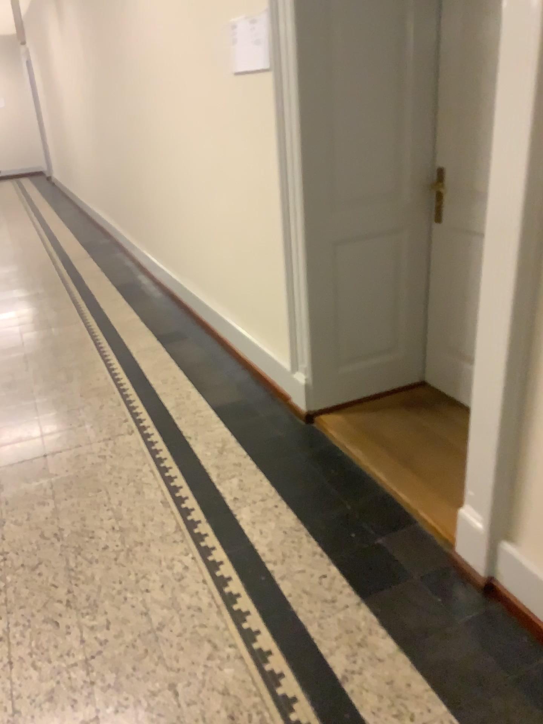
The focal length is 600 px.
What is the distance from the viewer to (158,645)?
1714mm

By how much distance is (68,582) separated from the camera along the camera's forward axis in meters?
1.96

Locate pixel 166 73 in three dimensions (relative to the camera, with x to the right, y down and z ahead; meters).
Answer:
(-0.66, -1.80, 3.84)

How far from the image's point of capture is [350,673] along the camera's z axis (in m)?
1.60

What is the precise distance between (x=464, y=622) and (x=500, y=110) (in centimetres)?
137

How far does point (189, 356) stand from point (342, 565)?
76.4 inches

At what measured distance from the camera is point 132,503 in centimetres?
233

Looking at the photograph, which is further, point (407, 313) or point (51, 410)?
point (51, 410)

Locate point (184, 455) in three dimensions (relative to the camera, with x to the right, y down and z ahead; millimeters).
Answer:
(-378, 443, 2613)

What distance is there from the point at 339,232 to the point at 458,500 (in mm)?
1156

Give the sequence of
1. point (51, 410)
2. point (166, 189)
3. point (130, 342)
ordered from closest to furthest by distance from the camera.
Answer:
point (51, 410)
point (130, 342)
point (166, 189)

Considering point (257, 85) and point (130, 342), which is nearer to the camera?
point (257, 85)

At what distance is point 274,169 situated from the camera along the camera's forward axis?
8.81 feet

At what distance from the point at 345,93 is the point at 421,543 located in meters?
1.67

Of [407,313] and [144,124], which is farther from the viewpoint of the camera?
[144,124]

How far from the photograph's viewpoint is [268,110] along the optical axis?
2.63 metres

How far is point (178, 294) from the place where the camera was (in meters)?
4.90

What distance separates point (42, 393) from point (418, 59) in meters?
2.48

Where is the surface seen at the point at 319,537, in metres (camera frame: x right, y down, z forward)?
(0.17, 0.64, 2.09)

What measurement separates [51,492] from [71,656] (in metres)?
0.85

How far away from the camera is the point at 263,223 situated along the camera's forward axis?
2932 mm

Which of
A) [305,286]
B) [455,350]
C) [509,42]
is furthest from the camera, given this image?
[455,350]

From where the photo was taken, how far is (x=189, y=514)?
225cm
